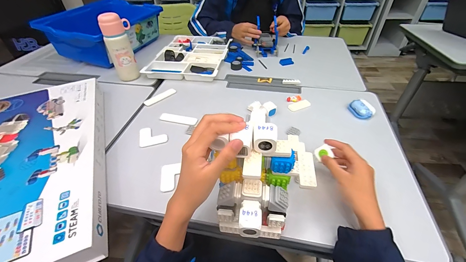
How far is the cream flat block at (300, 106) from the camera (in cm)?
64.7
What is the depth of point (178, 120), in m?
0.627
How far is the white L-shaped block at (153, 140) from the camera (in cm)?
56.9
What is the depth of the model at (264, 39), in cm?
91.4
